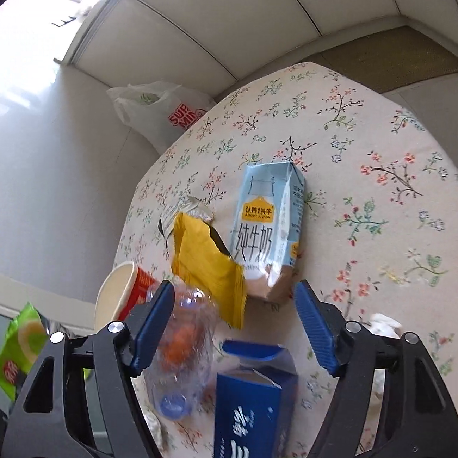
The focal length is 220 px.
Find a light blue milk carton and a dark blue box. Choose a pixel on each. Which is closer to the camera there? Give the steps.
Light blue milk carton: at (266, 233), depth ≈ 18.0 cm
Dark blue box: at (253, 401), depth ≈ 11.6 cm
Depths: 11.6 < 18.0
Closer: dark blue box
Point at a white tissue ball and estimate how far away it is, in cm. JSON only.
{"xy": [383, 322], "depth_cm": 11.8}
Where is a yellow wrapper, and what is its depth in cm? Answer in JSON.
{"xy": [206, 268], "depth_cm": 16.4}
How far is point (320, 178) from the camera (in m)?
0.191
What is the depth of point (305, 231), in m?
0.185
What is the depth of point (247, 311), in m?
0.197
